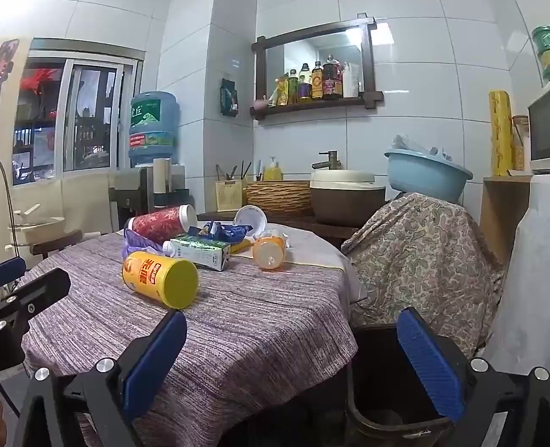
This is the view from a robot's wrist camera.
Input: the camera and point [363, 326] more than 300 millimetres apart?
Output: yes
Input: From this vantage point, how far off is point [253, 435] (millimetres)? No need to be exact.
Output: Relative to the camera, point [253, 435] sits at a depth of 278 millimetres.
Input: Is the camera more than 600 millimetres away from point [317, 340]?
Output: no
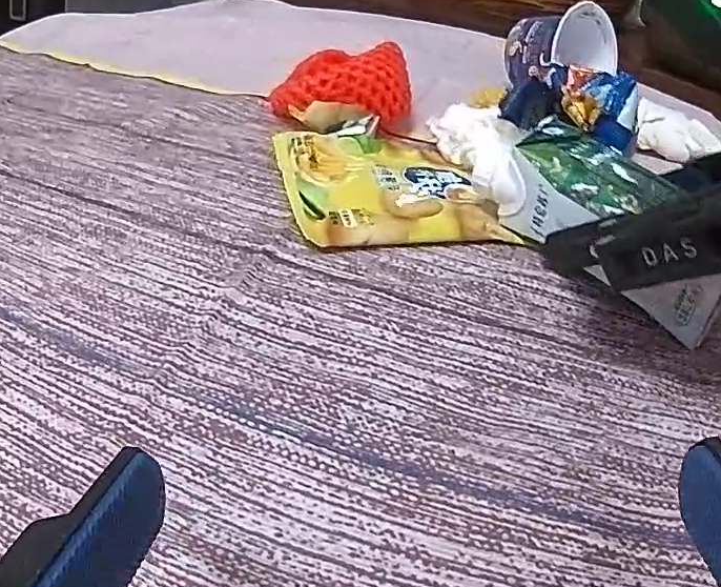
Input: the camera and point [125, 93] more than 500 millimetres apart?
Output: no
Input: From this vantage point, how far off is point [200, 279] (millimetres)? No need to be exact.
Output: Relative to the camera, point [200, 279] sits at a depth of 257 millimetres.
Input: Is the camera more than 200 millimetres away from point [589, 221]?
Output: yes
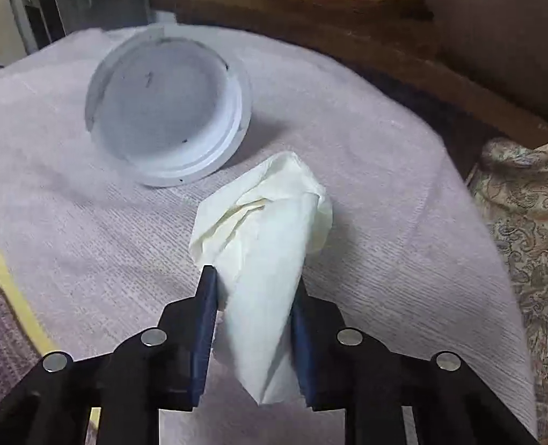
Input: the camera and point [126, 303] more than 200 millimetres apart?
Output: no
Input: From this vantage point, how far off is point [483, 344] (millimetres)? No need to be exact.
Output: Relative to the camera, point [483, 344] sits at a depth of 127 millimetres.
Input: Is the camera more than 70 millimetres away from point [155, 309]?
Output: yes
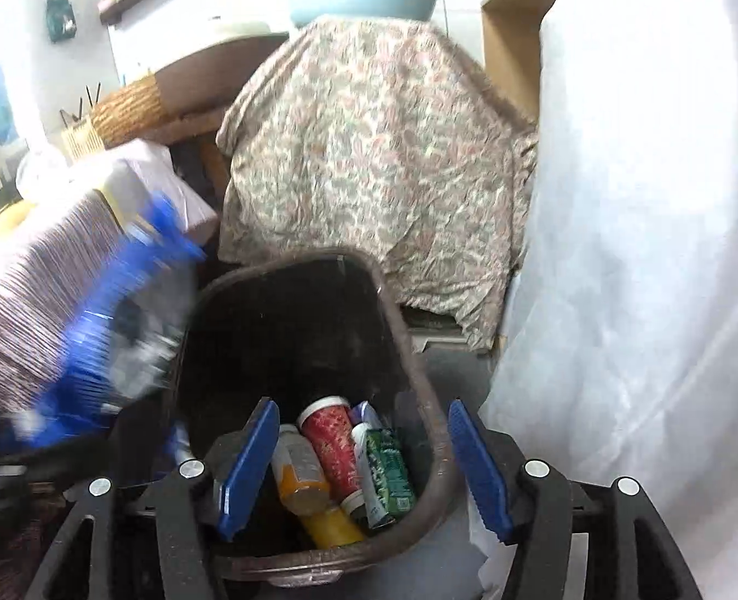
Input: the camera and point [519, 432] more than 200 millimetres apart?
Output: yes
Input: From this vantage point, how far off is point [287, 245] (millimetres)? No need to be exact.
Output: Relative to the camera, point [287, 245] sits at a depth of 669 millimetres.
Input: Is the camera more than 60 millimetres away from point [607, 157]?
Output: yes
